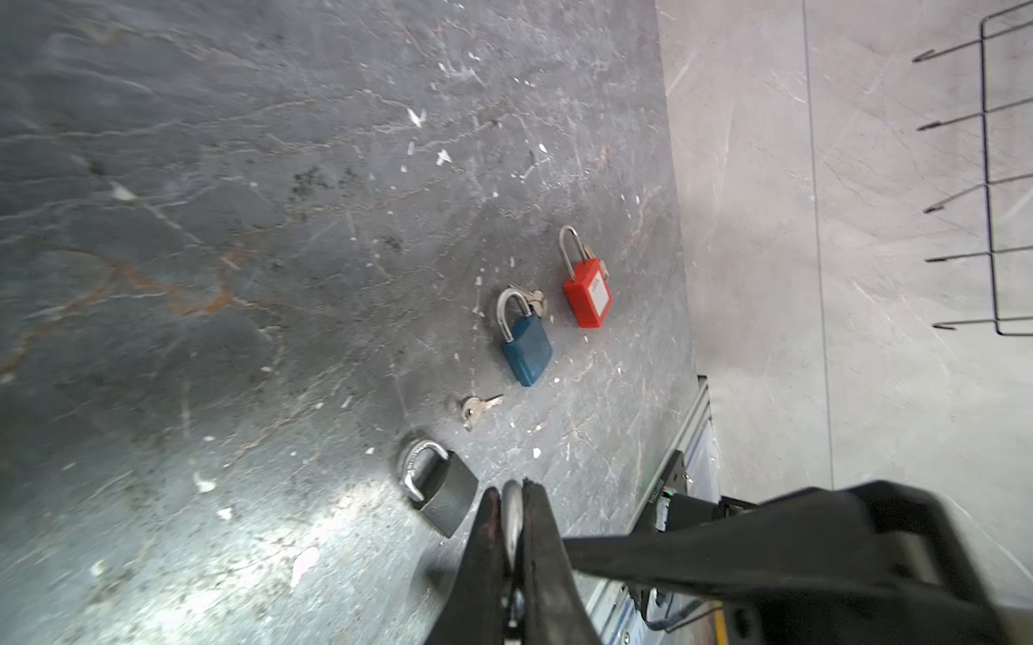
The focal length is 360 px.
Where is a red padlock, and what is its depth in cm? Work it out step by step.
Pixel: (586, 287)
Edge pixels: (573, 228), (595, 328)
Apparent size = √((595 - 573)² + (328 - 228)²) = 102 px
True size ≈ 8.4 cm
Depth = focal length × true size / apparent size = 360 × 8.4 / 102 = 29.6 cm
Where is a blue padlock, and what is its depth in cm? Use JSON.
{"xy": [525, 348], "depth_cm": 24.6}
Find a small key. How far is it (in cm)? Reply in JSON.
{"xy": [475, 408], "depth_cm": 22.4}
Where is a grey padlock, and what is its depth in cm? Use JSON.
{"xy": [443, 493], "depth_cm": 18.8}
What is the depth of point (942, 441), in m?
0.510
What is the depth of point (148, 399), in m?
0.116
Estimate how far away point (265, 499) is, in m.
0.139
